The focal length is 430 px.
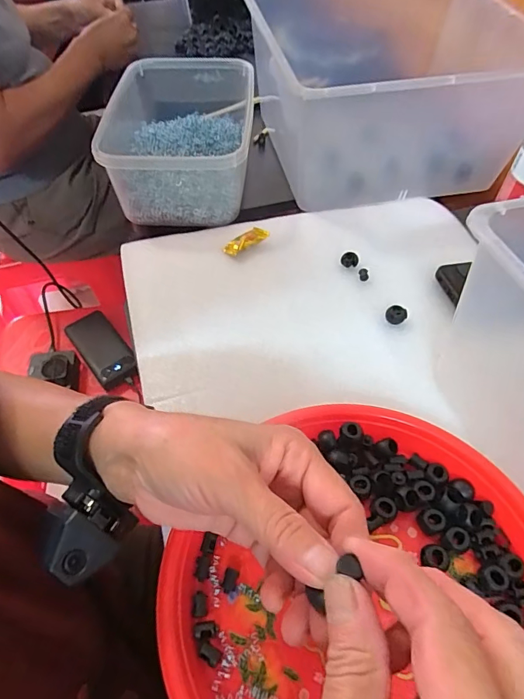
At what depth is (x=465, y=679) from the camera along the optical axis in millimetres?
113

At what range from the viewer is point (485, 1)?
547 mm

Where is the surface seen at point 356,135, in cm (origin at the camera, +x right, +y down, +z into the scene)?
(12.3, -27.9, 58.4)

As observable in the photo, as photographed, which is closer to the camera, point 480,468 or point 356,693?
point 356,693

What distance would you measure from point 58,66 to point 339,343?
0.65 metres

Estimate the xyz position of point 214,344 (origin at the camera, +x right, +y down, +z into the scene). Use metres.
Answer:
(-0.044, -0.004, 0.395)

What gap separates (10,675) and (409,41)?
0.85 meters

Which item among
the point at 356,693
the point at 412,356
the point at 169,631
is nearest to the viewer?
the point at 356,693

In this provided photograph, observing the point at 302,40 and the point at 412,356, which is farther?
the point at 302,40

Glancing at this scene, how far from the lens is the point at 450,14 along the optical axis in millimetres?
597

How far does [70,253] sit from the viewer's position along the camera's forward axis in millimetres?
875

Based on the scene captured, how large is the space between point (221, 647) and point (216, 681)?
0.02 meters

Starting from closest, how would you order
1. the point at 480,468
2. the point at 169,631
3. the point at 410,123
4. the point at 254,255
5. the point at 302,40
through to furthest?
the point at 169,631 → the point at 480,468 → the point at 254,255 → the point at 410,123 → the point at 302,40

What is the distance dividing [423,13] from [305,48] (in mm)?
194

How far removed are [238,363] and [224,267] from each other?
12.2cm

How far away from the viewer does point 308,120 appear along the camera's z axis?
610 millimetres

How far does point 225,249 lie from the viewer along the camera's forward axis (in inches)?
18.35

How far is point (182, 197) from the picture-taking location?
19.25 inches

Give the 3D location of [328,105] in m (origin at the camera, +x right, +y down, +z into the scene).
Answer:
(0.085, -0.314, 0.575)

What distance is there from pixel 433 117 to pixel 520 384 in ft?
1.16

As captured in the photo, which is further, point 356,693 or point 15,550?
point 15,550

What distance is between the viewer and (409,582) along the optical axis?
0.14m

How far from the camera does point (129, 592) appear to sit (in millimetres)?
373
